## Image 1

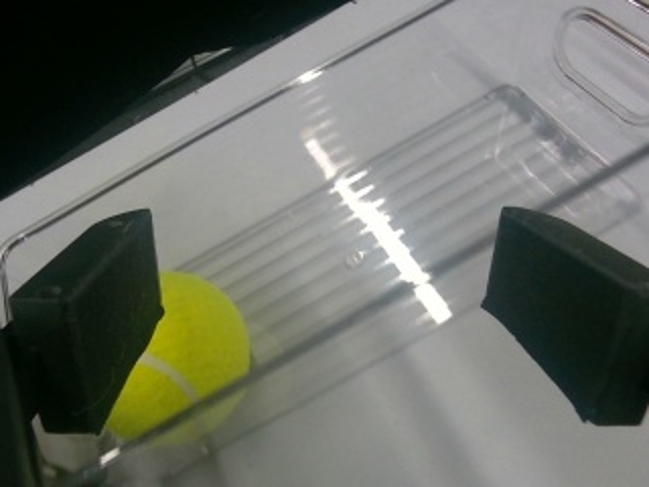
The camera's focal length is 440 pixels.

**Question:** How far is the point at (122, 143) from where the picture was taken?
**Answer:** 0.29 m from the camera.

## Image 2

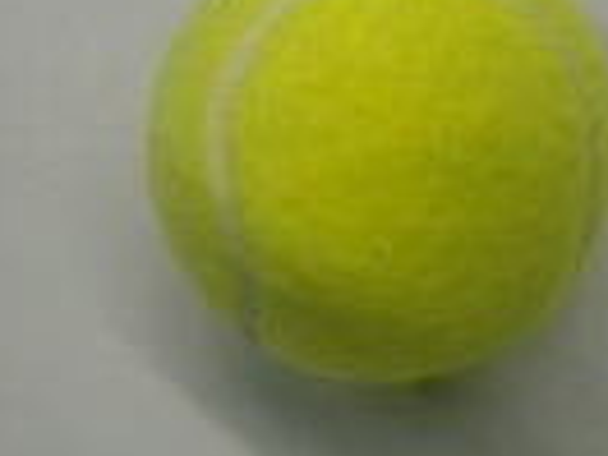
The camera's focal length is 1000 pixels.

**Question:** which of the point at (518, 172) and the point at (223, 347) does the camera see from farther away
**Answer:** The farther one is the point at (223, 347).

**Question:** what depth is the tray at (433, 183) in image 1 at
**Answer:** About 0.23 m from the camera.

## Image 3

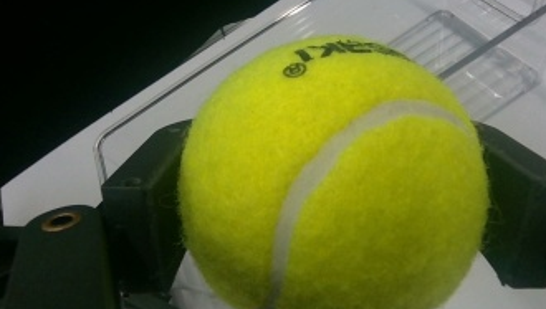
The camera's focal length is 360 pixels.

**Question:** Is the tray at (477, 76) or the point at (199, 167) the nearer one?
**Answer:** That would be the point at (199, 167).

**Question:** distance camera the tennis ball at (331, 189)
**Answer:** It's about 0.06 m away.

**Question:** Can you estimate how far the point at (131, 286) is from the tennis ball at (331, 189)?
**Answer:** roughly 0.05 m

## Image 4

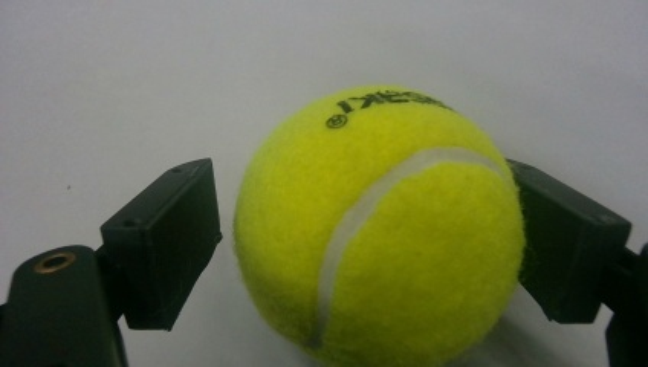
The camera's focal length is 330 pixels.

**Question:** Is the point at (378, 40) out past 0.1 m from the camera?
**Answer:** Yes

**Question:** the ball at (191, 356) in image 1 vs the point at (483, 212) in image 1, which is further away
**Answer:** The point at (483, 212) in image 1, by depth.

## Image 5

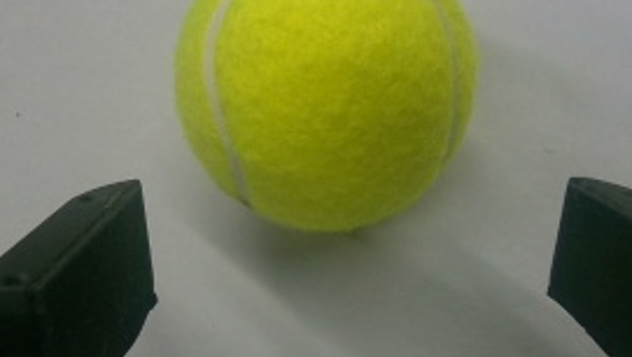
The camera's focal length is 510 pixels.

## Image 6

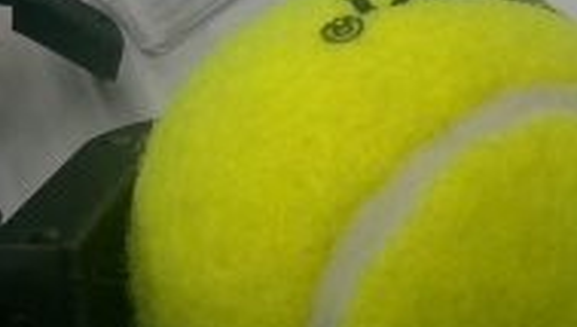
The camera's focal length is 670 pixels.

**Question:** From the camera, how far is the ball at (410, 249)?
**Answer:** Close to 0.06 m.

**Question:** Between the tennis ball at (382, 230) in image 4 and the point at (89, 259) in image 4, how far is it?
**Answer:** Just about 0.06 m.

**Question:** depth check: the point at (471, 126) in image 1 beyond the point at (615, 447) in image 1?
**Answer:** Yes

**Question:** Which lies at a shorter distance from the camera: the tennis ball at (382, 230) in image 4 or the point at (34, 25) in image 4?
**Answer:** That's the tennis ball at (382, 230) in image 4.

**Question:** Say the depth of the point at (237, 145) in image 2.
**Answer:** 0.12 m or so.

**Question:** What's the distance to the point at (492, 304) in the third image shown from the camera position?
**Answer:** 0.17 m or so.

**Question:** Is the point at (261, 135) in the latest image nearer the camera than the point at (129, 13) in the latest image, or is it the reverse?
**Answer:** The point at (261, 135) in the latest image is nearer the lens.

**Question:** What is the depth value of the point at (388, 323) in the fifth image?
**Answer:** 0.12 m, roughly.

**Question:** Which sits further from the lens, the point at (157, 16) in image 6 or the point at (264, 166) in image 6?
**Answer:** The point at (157, 16) in image 6, I'd say.

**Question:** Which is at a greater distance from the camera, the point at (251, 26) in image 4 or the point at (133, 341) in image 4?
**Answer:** The point at (251, 26) in image 4 is deeper.

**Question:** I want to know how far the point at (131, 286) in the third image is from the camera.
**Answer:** 0.08 m.

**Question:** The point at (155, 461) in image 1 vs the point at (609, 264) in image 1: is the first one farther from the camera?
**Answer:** Yes

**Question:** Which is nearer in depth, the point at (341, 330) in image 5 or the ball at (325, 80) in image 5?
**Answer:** It's the ball at (325, 80) in image 5.

